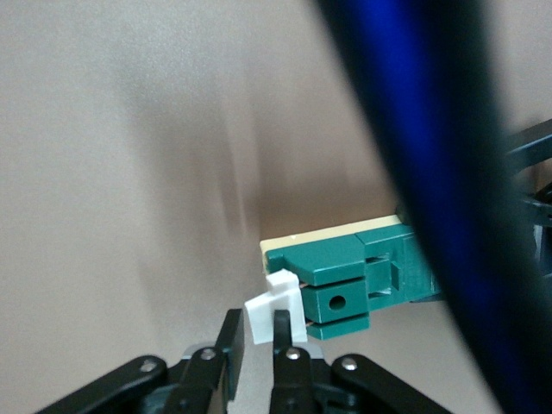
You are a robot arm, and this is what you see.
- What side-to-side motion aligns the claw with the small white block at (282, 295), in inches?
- Right: 0.5 inches.
